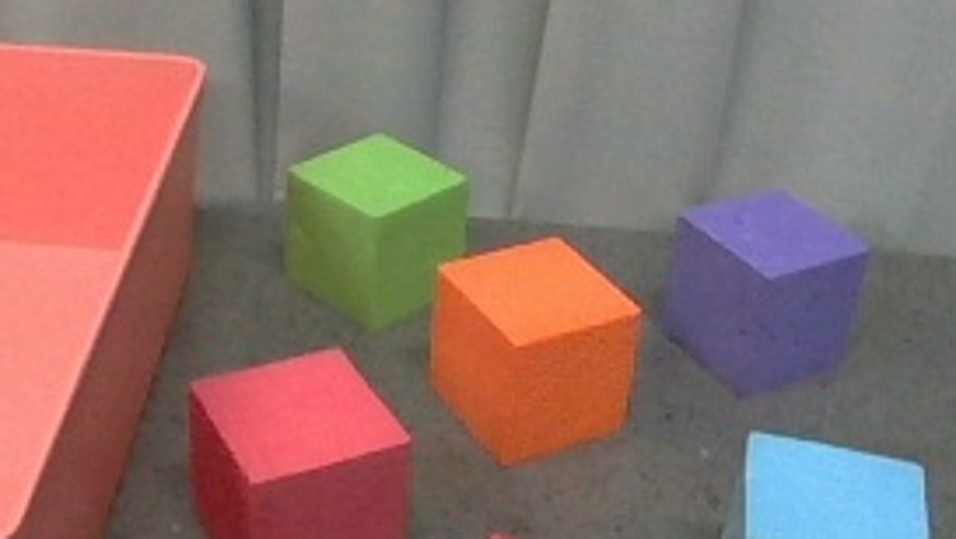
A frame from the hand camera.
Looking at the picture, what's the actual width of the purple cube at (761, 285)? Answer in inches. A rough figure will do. ~3 inches.
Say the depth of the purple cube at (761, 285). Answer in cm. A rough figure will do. ~58 centimetres.
